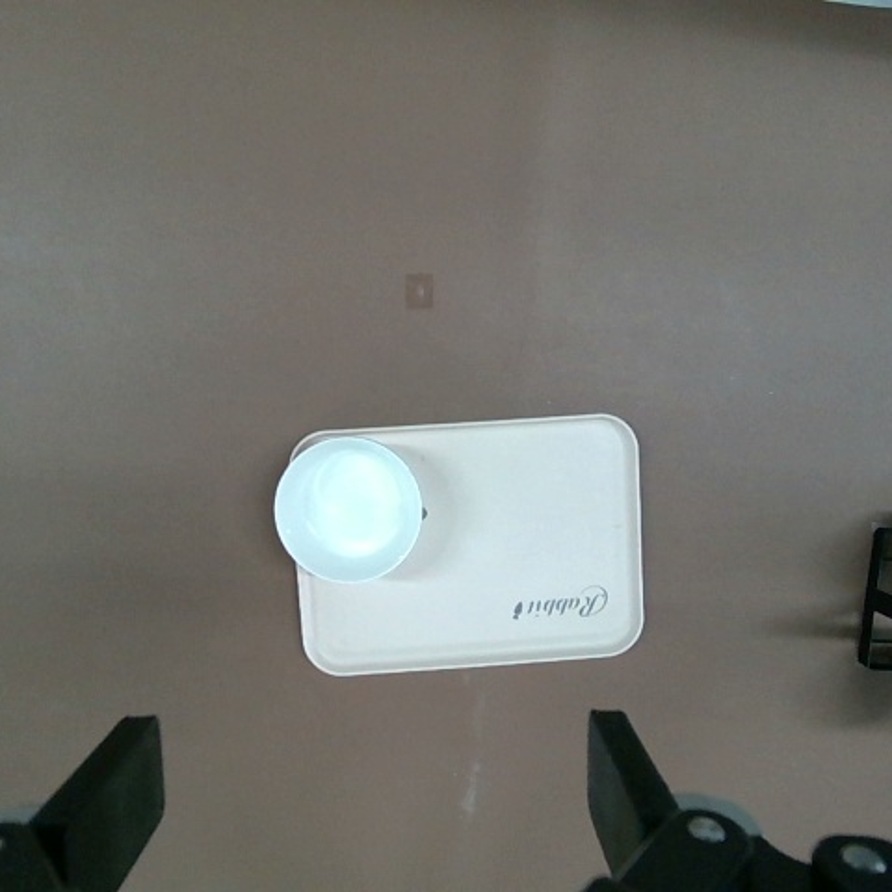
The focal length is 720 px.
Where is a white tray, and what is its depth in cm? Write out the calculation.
Location: (523, 565)
Edge pixels: (462, 425), (477, 666)
Size in pixels = √((477 - 462)² + (666 - 425)²) = 241 px
Real size ≈ 21.9 cm
Distance = focal length · real size / size in pixels = 720 · 21.9 / 241 = 65.4 cm
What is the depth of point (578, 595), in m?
0.65
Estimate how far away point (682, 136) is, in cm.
61.4
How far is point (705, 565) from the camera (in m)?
0.65
